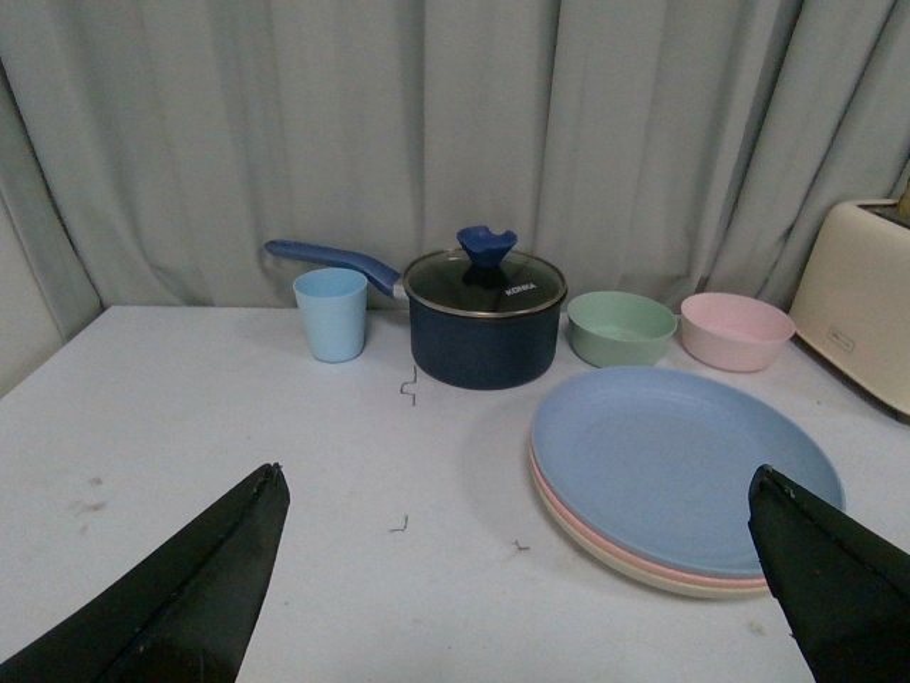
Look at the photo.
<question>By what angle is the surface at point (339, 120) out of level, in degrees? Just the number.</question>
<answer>84</answer>
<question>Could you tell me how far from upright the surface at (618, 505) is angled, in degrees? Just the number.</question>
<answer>87</answer>
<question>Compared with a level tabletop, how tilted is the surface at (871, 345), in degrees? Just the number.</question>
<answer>89</answer>
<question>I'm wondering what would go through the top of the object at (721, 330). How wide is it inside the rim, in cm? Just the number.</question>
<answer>11</answer>
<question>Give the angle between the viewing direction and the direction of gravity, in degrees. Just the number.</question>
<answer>60</answer>
